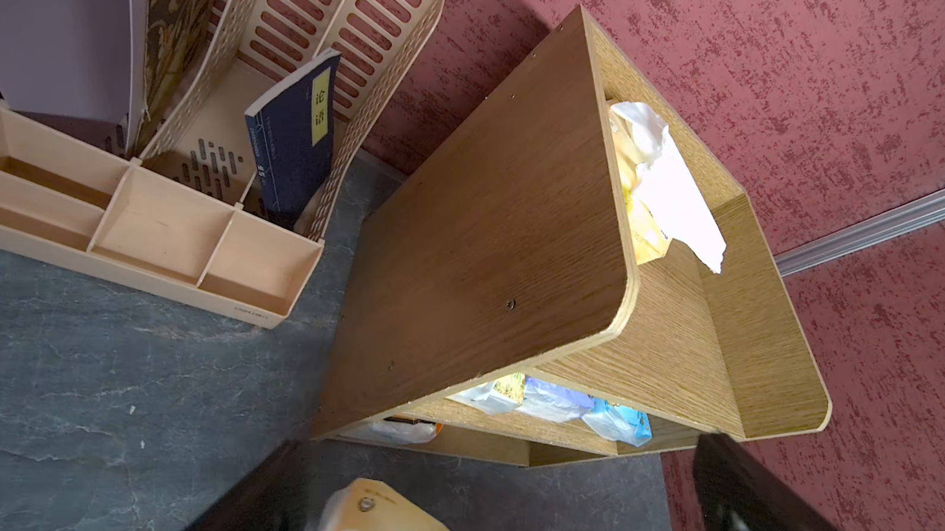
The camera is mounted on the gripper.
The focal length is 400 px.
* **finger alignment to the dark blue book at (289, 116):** 21 cm to the left, 0 cm up.
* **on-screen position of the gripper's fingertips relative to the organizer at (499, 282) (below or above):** Below.
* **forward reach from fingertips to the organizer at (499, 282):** 16 cm.
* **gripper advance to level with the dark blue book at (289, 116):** 34 cm.
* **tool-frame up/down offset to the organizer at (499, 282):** 6 cm down.
